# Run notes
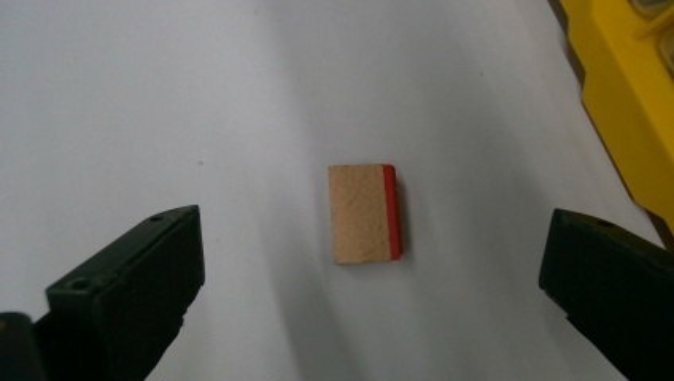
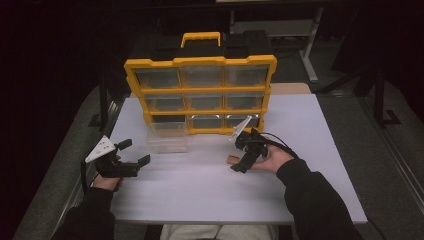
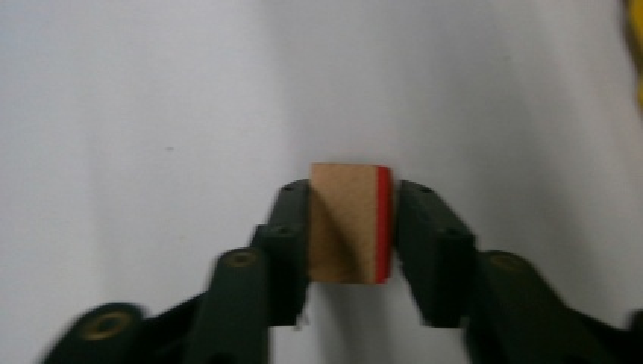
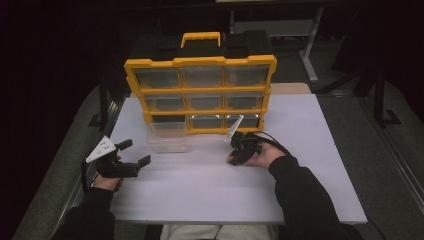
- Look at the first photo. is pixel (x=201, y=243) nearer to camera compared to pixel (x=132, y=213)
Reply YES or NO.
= YES
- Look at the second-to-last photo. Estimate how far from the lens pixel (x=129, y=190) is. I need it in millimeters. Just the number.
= 120
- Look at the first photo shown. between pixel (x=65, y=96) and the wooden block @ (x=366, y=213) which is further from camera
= pixel (x=65, y=96)
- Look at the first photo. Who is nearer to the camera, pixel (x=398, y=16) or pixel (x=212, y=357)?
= pixel (x=212, y=357)
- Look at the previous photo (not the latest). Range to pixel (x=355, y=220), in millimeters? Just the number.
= 82
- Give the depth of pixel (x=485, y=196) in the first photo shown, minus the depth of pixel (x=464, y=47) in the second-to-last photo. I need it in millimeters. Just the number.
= 21
